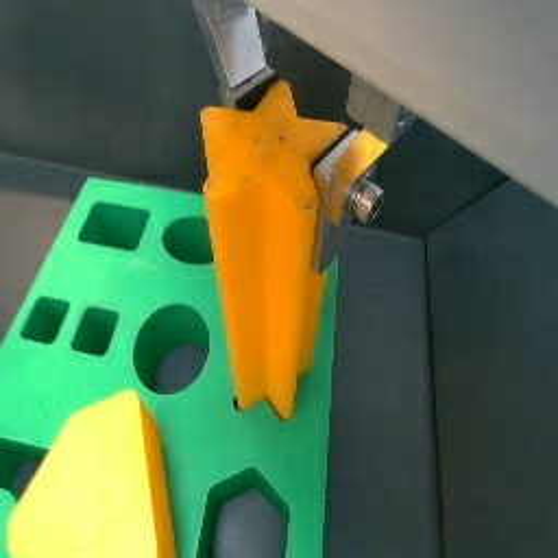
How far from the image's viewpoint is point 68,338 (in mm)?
239

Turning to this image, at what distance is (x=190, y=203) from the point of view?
0.971 feet

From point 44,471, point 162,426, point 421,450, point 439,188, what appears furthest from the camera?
point 439,188

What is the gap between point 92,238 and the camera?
11.81 inches

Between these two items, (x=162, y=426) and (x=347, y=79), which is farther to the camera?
(x=347, y=79)

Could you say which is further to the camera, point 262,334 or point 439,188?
point 439,188

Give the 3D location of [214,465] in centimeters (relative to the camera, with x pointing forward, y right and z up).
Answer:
(20.4, -3.5, -8.4)

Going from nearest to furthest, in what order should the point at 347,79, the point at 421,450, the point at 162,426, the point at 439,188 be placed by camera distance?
the point at 162,426 < the point at 421,450 < the point at 347,79 < the point at 439,188

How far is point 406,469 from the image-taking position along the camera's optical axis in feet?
0.827

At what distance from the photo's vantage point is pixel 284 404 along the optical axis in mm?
201

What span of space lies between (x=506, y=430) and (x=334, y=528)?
12.6 cm

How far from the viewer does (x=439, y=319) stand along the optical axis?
297 millimetres

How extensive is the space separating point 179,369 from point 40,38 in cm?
27.3

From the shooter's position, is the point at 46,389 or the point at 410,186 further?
the point at 410,186

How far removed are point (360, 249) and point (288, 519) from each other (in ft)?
0.680

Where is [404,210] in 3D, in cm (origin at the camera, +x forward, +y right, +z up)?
(33.7, 13.1, 5.1)

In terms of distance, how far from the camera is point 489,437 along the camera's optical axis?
23.1 centimetres

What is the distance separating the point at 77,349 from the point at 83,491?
11.2 centimetres

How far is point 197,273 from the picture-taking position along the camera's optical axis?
0.265m

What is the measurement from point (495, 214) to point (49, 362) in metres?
0.363

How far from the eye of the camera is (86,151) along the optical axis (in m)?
0.373

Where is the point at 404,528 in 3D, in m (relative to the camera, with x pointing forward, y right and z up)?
(0.235, 0.092, -0.131)

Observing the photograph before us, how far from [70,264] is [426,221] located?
1.055 ft
